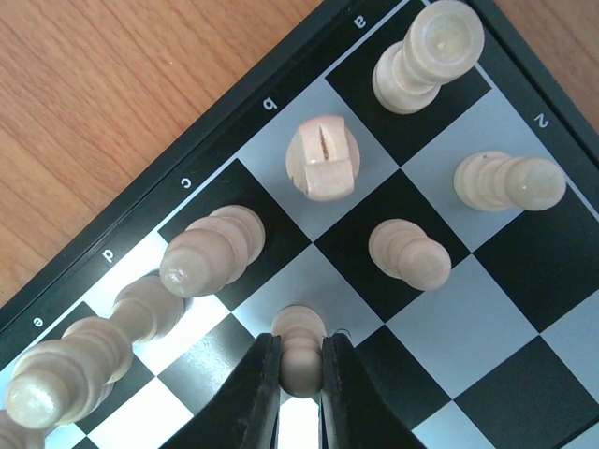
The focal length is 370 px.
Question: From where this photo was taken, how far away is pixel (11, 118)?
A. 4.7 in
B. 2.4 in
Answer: A

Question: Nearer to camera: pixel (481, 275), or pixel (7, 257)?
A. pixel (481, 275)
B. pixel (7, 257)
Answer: A

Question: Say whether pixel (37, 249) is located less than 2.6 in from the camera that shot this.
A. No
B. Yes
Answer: A

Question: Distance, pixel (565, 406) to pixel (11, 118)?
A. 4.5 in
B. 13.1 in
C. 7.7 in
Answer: C

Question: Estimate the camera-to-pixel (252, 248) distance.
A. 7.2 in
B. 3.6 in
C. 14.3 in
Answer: B

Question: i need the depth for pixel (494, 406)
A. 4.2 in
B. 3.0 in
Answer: A

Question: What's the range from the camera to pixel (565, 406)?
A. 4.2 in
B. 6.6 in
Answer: A

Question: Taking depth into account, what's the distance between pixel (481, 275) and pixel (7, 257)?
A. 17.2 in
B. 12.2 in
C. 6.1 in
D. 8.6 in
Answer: C

